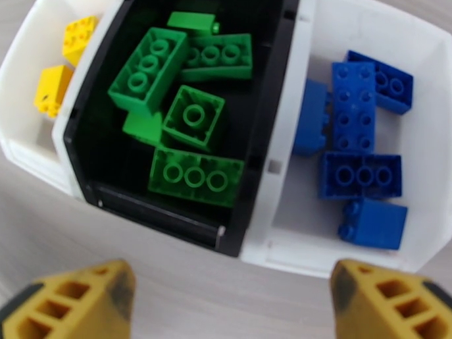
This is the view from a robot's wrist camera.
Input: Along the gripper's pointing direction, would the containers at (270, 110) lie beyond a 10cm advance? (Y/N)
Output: N
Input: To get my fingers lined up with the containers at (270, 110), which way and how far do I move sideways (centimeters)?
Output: right 1.5
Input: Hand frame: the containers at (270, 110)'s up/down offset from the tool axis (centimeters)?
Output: up 3.5
